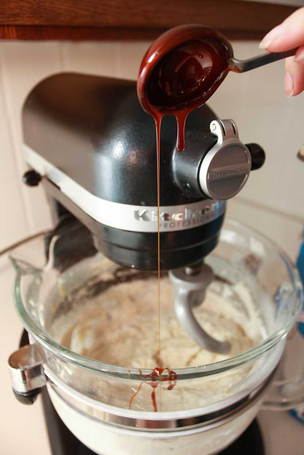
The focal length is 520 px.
The bowl rim located at <180, 371> sits 37.9 cm from the camera.
The camera is separated from the dough hook shaft located at <191, 299> by 46.4 cm.
In this image, the depth of the surface at <127, 46> is roughly 67.5 cm.
Relative to the camera, the surface at <253, 9> is deeper than the surface at <126, 249> by 16.0 cm.
The estimated depth of the black stand mixer located at <123, 178> from the camera is 37.8 cm.
The distance between the lens and the surface at <219, 303> is 63.5 cm.
